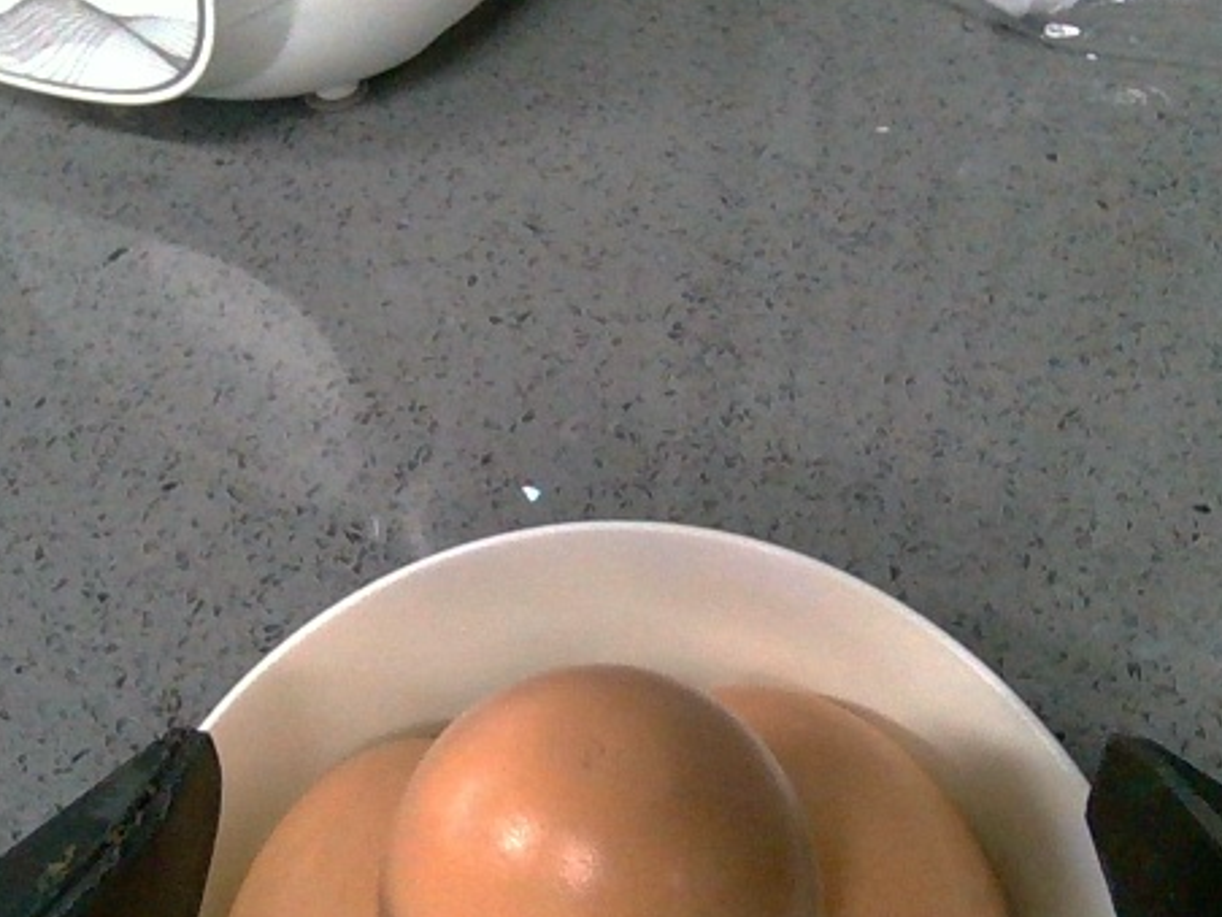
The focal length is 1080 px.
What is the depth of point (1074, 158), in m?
0.265
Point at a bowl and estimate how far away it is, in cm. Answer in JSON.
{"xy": [706, 607], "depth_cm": 14.8}
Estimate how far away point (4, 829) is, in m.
0.185
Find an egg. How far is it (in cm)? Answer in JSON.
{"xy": [598, 875], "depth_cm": 8.8}
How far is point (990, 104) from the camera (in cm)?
28.1
